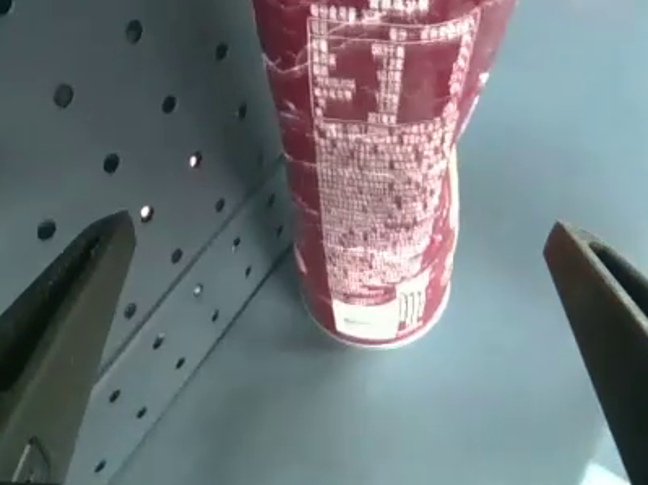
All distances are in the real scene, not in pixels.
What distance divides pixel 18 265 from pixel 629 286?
0.456ft

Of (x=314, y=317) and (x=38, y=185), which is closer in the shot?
(x=38, y=185)

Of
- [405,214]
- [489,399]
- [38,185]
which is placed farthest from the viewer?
[489,399]

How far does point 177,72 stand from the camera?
0.15 meters

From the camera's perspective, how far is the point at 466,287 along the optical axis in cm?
24.6

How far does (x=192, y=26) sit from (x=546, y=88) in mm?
228

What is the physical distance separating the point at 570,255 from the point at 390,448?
12.6cm

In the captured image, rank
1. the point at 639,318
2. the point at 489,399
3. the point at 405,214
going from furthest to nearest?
1. the point at 489,399
2. the point at 405,214
3. the point at 639,318

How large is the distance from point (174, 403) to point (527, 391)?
148 mm

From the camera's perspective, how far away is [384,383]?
0.23 meters

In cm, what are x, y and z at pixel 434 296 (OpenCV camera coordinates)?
(4.3, 2.1, 21.0)

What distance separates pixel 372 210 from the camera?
0.15m

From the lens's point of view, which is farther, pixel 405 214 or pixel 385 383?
pixel 385 383

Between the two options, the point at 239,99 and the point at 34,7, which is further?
the point at 239,99

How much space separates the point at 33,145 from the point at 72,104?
1.4 cm

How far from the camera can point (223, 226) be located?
8.02 inches

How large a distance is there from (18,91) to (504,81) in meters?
0.27

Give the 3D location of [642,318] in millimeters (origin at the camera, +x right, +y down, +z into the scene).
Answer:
(55, 13, 94)

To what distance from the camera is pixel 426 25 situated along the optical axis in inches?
4.13

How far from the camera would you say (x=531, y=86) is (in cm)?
30.9

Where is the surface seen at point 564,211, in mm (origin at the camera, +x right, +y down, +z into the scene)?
(116, -15, 264)

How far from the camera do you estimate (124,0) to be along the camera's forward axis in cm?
12.7

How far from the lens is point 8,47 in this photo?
0.354 feet
